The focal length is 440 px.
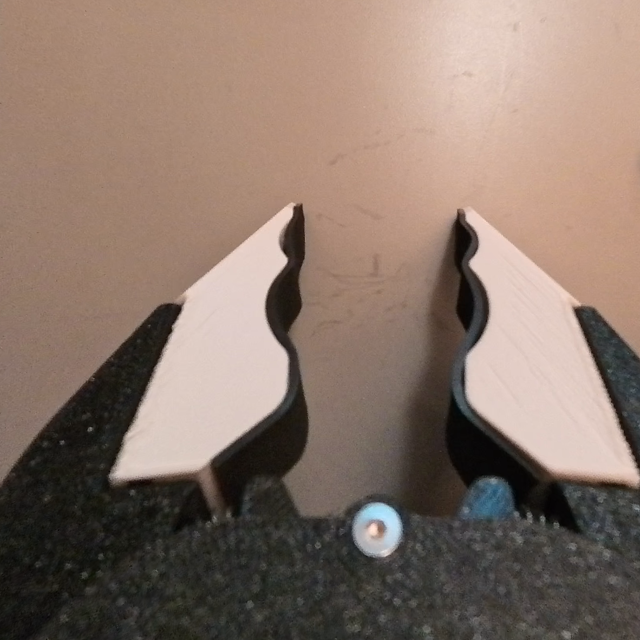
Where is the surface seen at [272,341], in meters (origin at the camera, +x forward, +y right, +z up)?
(0.087, -0.008, -0.003)

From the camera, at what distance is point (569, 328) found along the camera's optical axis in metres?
0.081

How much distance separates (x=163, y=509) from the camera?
0.066 meters

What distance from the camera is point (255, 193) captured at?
15.8cm

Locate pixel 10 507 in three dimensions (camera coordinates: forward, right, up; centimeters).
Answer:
(6.9, -3.9, -2.3)

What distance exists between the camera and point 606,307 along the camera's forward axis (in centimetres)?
13.6

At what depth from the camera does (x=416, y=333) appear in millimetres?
146

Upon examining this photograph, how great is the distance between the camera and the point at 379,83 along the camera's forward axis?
15.5cm

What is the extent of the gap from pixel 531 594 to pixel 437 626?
1.1cm

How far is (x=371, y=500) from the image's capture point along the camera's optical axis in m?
0.140

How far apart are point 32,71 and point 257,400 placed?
178mm

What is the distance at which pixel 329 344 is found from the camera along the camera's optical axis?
15.0cm

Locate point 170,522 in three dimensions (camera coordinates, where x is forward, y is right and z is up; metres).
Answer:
(0.065, -0.018, -0.025)

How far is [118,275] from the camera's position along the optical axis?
6.41 inches
